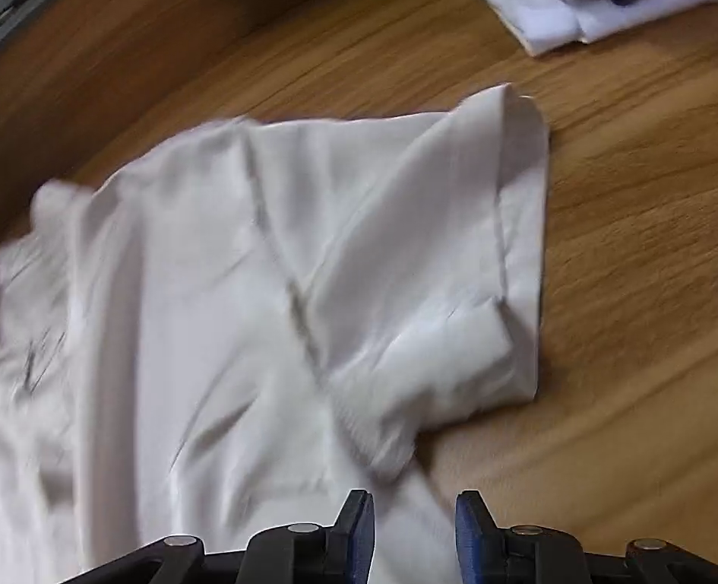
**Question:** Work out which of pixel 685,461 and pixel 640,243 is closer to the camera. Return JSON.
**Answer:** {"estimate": "pixel 685,461"}

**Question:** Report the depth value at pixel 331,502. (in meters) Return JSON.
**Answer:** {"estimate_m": 0.222}

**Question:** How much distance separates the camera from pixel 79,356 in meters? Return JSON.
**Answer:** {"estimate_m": 0.329}

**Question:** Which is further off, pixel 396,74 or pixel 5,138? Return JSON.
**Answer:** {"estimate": "pixel 5,138"}

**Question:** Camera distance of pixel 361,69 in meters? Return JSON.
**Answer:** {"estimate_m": 0.350}

